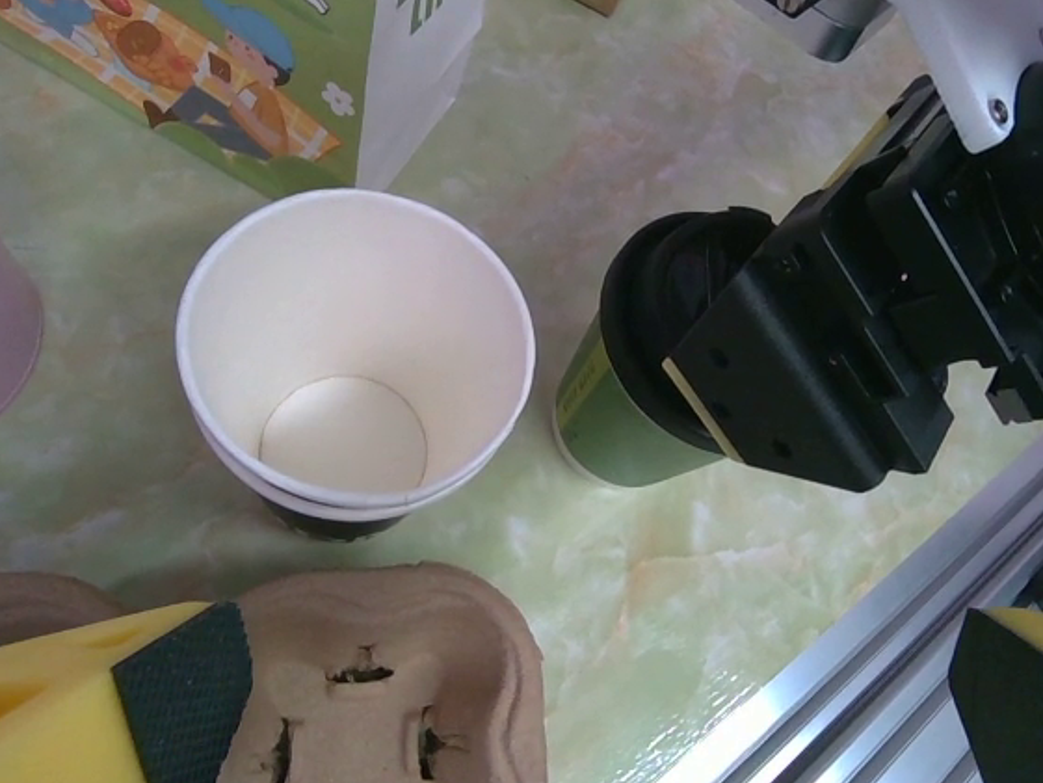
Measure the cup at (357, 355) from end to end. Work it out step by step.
Actual size ≈ 8.8 cm
Edge pixels: (256, 213), (454, 490)
Apparent size = √((454 - 256)² + (490 - 213)²) = 340 px
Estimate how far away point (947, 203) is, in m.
0.138
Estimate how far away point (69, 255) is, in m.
0.291
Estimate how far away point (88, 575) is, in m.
0.251
